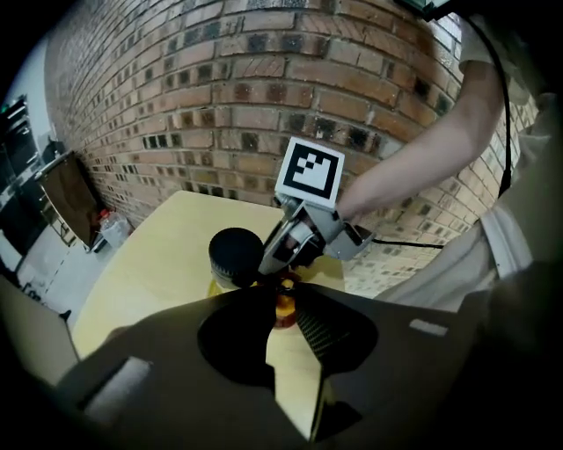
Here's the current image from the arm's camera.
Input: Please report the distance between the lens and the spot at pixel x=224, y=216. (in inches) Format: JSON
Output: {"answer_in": 15}
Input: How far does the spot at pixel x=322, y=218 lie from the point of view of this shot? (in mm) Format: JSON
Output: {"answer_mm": 139}
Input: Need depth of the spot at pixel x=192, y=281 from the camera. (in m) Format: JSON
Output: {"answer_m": 0.23}
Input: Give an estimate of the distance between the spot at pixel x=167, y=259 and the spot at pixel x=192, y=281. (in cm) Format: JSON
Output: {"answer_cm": 9}
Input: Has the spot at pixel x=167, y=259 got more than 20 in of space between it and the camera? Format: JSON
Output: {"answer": false}
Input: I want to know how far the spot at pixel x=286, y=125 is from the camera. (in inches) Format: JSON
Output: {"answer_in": 11}
